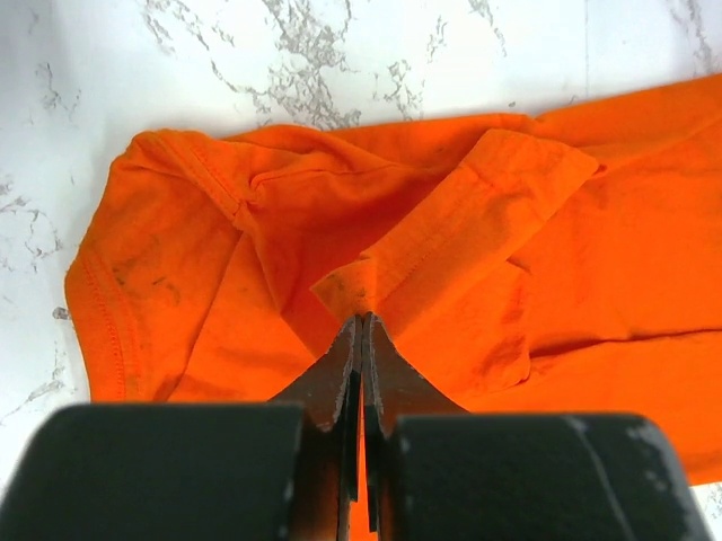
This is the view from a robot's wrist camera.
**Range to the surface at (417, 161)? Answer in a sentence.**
Seen from the camera, the surface at (417, 161) lies at a depth of 24 cm.

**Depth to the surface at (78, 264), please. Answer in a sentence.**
The estimated depth of the surface at (78, 264) from the camera is 19 cm.

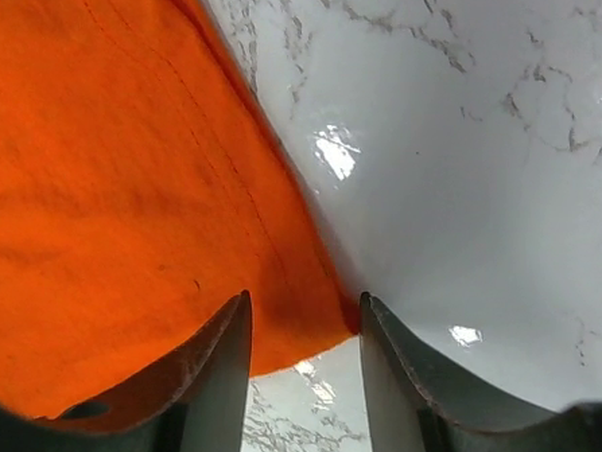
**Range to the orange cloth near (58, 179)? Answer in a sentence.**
Seen from the camera, the orange cloth near (58, 179) lies at a depth of 17 cm.

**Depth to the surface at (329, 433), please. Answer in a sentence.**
The estimated depth of the surface at (329, 433) from the camera is 18 cm.

